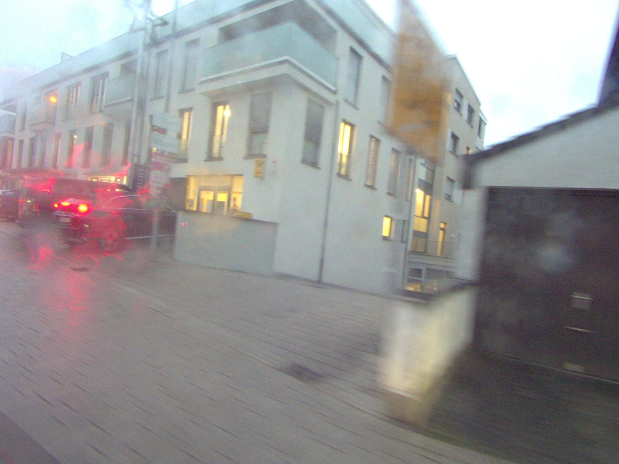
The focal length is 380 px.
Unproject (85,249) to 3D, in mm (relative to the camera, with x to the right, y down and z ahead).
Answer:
(-6484, 512, 11168)

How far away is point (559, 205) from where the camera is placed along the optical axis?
5.01 m

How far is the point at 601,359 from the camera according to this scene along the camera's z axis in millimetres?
4676

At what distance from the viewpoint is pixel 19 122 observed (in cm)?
3224

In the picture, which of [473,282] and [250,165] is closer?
[473,282]

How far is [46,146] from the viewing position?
2824cm

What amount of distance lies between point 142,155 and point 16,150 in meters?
20.3

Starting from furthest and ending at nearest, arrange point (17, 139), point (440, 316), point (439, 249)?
point (17, 139)
point (439, 249)
point (440, 316)

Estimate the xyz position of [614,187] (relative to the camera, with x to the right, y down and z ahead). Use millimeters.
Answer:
(3743, -527, 4629)

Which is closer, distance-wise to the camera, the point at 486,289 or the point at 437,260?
the point at 486,289

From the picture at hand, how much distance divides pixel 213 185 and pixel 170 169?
6174mm

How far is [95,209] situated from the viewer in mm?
10426

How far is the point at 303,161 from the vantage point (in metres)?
15.0

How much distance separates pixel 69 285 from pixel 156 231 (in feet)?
11.4

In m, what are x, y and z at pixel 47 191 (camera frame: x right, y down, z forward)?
(-8.68, -1.26, 12.82)

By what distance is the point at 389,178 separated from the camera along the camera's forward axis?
67.9ft

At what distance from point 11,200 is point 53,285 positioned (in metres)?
14.4

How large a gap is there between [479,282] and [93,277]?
7.26 meters

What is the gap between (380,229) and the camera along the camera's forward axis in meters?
20.3

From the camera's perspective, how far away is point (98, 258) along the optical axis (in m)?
10.1

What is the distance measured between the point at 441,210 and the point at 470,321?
22127mm

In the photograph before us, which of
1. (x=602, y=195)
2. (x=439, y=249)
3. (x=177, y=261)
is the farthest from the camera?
(x=439, y=249)

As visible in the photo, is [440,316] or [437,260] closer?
[440,316]
